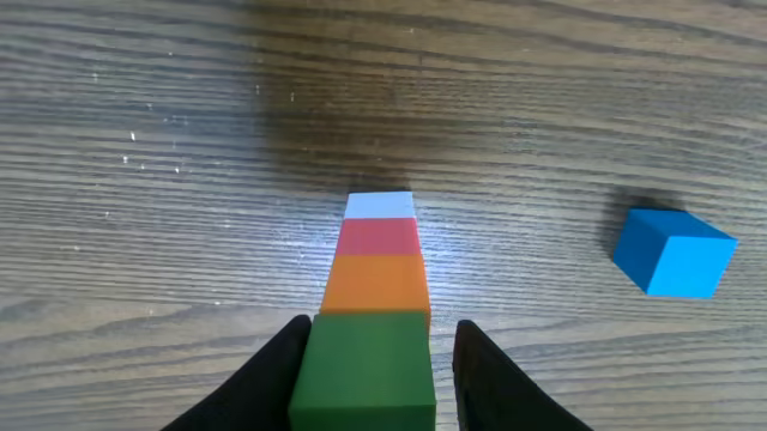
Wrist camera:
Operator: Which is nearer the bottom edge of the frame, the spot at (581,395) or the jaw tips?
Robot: the spot at (581,395)
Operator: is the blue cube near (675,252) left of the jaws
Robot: no
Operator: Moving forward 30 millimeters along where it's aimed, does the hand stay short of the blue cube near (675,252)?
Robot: yes
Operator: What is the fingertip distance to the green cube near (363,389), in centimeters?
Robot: approx. 3.0 centimeters
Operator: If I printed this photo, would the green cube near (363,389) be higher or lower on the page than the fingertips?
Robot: lower
